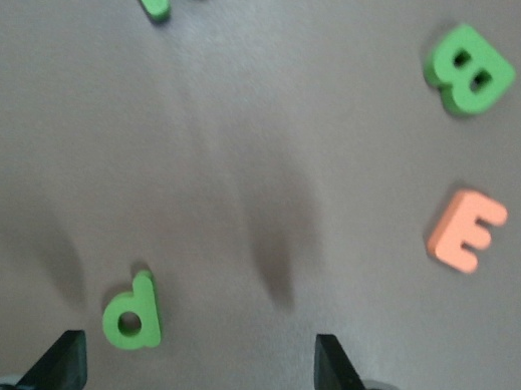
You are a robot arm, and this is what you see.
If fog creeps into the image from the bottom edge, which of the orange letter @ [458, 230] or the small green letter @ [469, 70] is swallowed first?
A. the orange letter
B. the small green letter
A
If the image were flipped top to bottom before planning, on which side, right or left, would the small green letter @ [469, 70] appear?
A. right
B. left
A
